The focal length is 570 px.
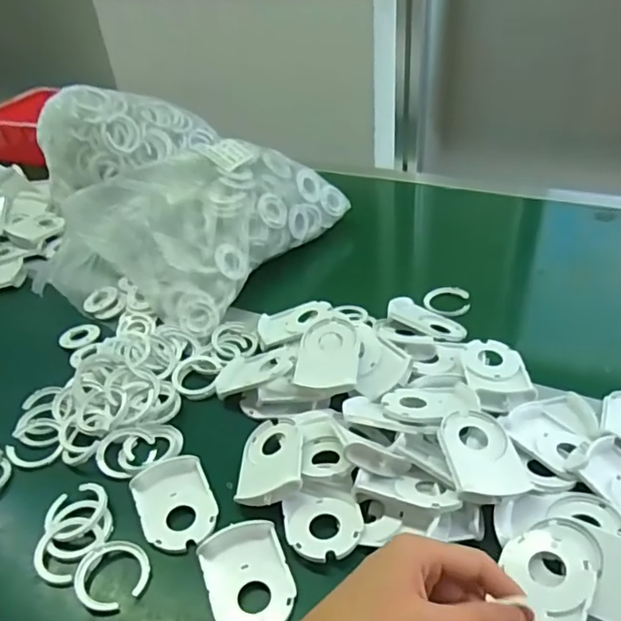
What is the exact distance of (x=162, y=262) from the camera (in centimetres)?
66.6

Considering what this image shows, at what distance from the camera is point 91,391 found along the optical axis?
1.807 feet

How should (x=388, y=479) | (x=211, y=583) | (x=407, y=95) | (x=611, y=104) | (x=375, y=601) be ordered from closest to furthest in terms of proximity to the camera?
(x=375, y=601)
(x=211, y=583)
(x=388, y=479)
(x=407, y=95)
(x=611, y=104)

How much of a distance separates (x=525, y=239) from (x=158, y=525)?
6.460 ft

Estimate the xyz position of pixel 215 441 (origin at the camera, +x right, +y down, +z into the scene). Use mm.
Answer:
(-94, 130, 549)

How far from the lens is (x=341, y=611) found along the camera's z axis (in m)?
0.270

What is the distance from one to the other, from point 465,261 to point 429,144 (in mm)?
442

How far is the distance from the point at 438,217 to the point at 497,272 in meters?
0.341

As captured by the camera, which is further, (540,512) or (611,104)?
(611,104)

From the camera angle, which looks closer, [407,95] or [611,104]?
[407,95]

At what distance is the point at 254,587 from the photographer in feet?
1.249

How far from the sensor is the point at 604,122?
2.072m

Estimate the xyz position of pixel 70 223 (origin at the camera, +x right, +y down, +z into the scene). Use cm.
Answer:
(-29.1, -10.3, 70.9)

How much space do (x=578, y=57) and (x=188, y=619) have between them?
2173 millimetres

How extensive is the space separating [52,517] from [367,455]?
26.0 centimetres

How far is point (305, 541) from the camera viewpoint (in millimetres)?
400

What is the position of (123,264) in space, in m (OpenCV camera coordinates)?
(-0.212, -0.050, 0.659)

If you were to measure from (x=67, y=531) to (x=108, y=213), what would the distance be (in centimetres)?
39.4

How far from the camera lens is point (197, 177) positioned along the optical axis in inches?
28.81

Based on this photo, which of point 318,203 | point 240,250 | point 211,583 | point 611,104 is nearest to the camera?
point 211,583

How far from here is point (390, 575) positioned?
0.284 meters

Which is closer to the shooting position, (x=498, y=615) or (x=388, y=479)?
(x=498, y=615)

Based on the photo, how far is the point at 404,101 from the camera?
3.086ft
